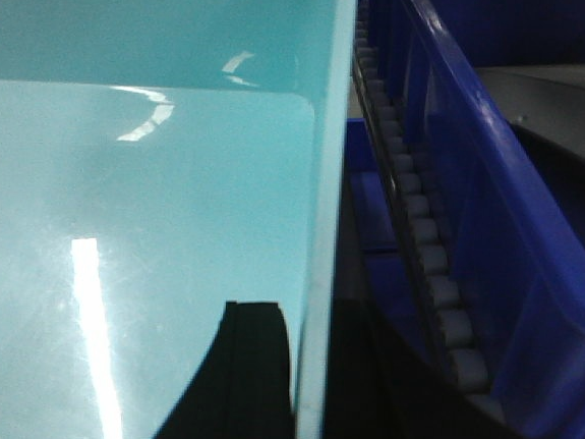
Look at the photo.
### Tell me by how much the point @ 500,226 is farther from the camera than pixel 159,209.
Roughly 5 inches.

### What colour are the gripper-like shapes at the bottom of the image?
They are black.

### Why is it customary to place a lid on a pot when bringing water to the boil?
A lid retains heat, so the water boils sooner.

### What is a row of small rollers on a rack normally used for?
Allowing containers to slide along easily.

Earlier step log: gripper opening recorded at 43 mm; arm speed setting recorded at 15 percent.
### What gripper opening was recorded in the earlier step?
The recorded gripper opening was 43 mm.

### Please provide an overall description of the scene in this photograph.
A smooth, glossy surface with bright reflections fills the left side of the view, bounded by a rounded, raised edge. To the right there is a blue structure beside a line of small, pale, rounded pieces resembling rollers. Dark shapes, which appear to be the gripper's fingers, are visible at the bottom.

